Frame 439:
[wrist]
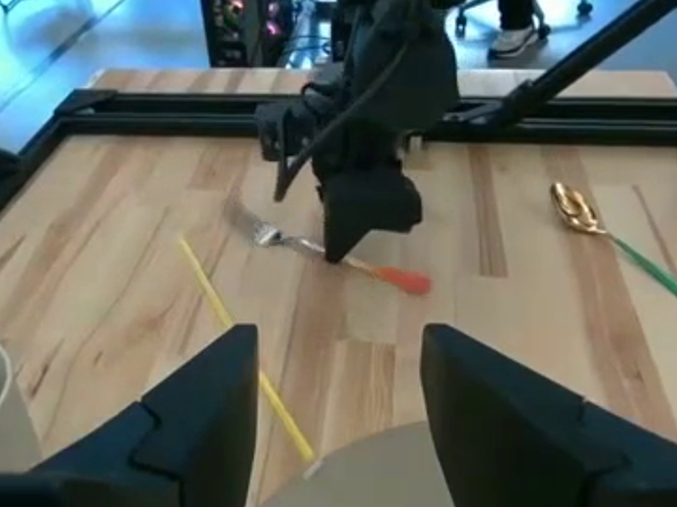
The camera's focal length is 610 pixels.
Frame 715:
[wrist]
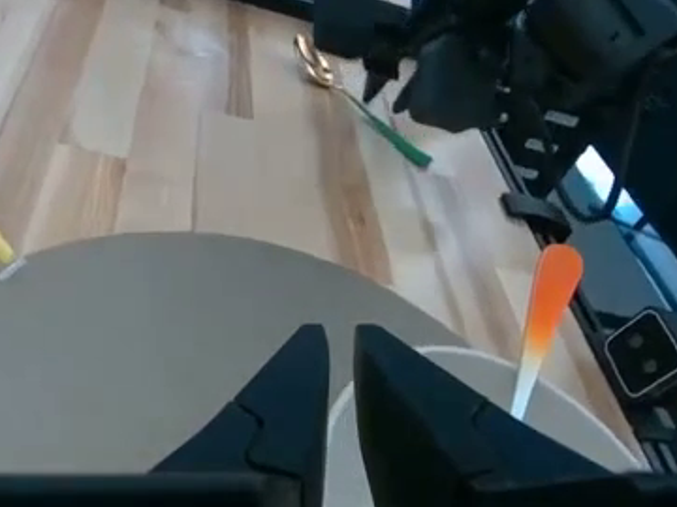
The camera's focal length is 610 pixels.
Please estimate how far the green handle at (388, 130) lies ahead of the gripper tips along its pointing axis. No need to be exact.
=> 17 inches forward.
